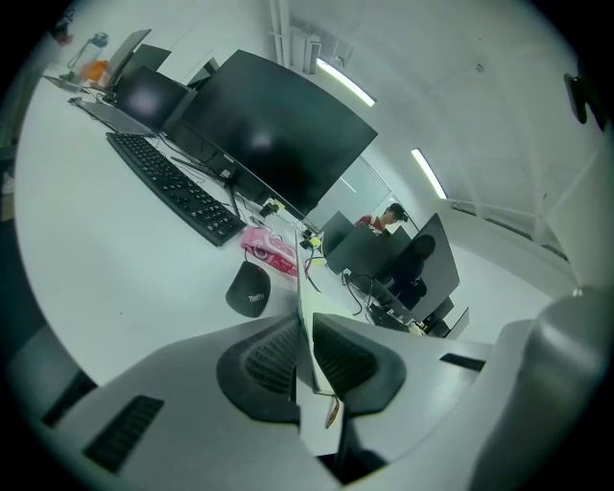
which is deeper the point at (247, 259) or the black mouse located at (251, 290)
the point at (247, 259)

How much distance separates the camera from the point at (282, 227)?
about 65.0 cm

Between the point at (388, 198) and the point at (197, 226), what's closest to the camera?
the point at (197, 226)

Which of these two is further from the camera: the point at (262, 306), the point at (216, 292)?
the point at (262, 306)

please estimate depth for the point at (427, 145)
about 247.1 cm

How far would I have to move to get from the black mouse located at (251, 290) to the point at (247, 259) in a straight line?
about 10.5 cm

